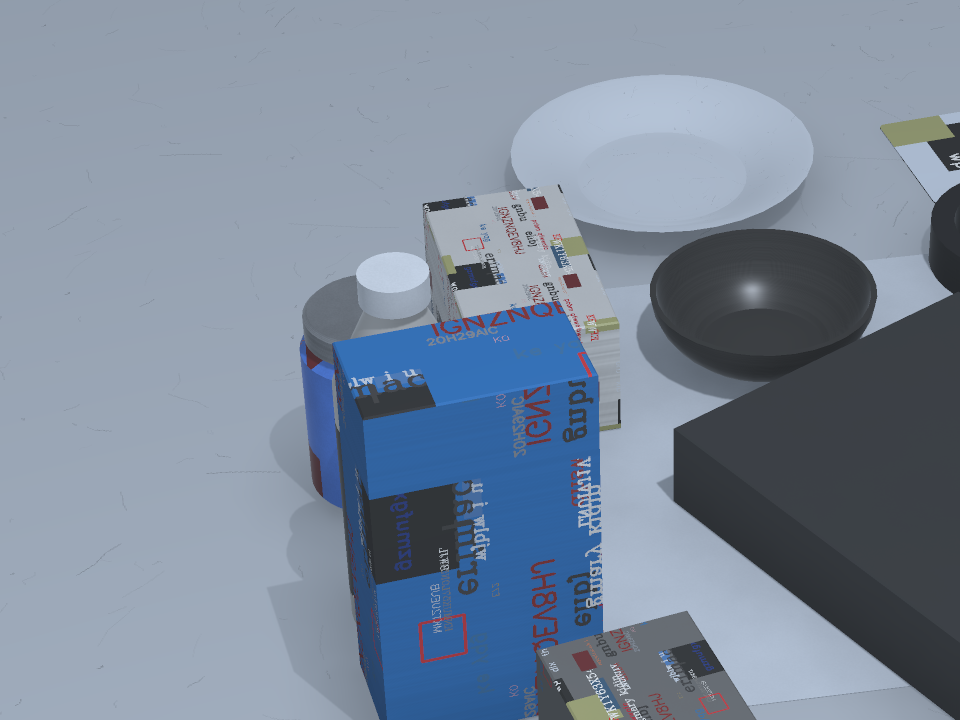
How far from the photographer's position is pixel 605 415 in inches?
52.45

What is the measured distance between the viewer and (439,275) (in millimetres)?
1371

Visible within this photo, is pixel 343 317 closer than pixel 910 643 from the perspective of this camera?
No

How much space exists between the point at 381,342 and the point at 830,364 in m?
0.282

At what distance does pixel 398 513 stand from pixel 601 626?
0.378 feet

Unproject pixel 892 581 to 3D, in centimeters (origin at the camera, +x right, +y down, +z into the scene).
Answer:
(17.4, 9.3, 117.2)

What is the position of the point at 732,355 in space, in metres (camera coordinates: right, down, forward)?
(0.120, -0.002, 1.326)

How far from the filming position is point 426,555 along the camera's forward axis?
111.1cm

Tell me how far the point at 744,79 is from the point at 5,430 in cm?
49.9

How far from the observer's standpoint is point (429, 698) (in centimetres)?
115.5

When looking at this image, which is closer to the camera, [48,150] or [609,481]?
[609,481]

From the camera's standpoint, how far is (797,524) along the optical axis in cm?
120.9

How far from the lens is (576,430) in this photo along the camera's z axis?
1095mm

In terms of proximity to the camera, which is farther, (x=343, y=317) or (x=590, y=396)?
(x=343, y=317)

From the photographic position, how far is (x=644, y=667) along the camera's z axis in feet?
3.571

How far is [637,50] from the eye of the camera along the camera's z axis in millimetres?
1640

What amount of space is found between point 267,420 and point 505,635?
254 mm
